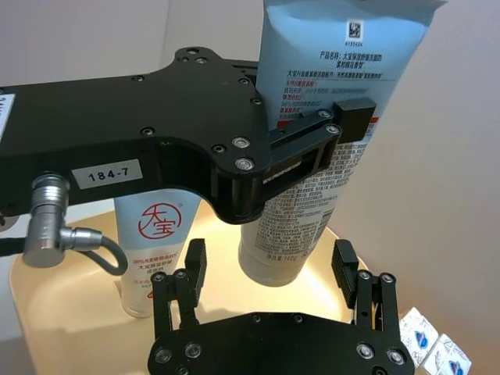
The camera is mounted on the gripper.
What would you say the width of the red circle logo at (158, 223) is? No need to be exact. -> about 4 centimeters
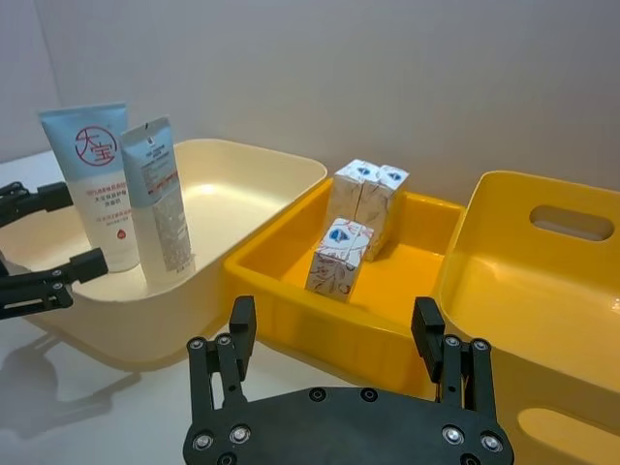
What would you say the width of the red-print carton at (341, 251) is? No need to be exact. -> about 3 centimeters
